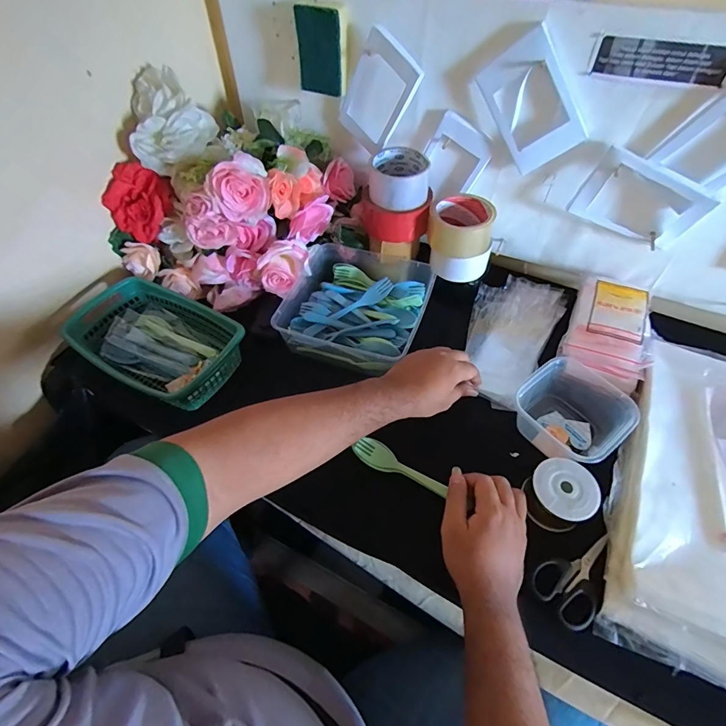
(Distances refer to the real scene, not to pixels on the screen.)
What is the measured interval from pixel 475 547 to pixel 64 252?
0.932m

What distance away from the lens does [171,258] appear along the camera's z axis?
2.180 feet

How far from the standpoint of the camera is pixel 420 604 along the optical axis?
48.0 centimetres

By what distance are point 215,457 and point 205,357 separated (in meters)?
0.275

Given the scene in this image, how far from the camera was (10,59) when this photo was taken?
0.414 meters

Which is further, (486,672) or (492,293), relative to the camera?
(492,293)

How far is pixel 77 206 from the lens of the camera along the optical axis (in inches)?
29.46

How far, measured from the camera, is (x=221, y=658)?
0.353m

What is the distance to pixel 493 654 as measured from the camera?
0.332 meters

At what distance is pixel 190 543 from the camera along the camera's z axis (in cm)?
33.1

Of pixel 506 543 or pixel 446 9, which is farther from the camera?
pixel 446 9

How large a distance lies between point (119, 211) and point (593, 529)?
770mm

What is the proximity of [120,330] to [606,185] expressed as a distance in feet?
2.345

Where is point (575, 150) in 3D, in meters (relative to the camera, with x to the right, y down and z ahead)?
(0.280, -0.280, 0.521)

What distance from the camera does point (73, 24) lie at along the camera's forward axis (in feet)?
1.505

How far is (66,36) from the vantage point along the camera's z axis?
459mm

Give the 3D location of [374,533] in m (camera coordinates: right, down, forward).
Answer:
(0.015, 0.212, 0.491)

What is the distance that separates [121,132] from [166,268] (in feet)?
0.656

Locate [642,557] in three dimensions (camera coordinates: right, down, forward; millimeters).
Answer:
(276, 193, 391)

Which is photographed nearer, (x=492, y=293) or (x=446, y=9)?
(x=446, y=9)

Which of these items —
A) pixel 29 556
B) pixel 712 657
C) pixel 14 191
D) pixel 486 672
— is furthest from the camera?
pixel 14 191

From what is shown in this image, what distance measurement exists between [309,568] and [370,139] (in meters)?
0.855

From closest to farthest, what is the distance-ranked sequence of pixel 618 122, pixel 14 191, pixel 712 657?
pixel 712 657, pixel 618 122, pixel 14 191
